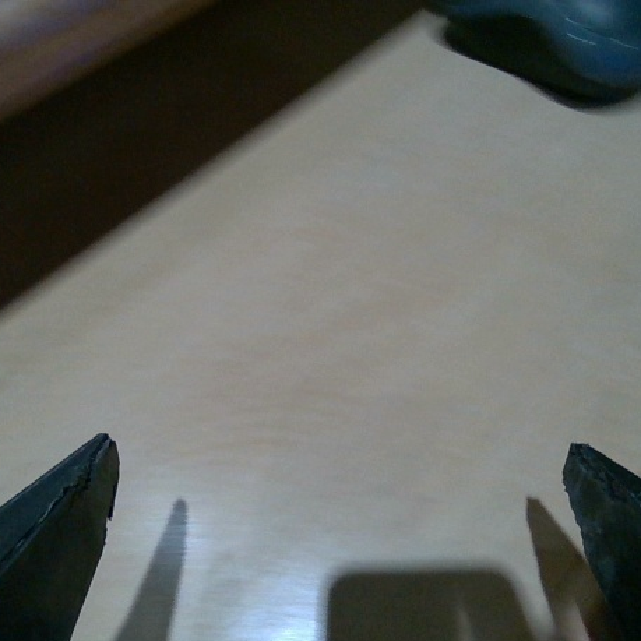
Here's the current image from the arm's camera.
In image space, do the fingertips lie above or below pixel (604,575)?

above

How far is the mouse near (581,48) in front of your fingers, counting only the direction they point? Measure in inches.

6.1 inches

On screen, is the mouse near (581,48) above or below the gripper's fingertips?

above

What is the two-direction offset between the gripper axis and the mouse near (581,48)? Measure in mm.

99 millimeters right / 62 millimeters up

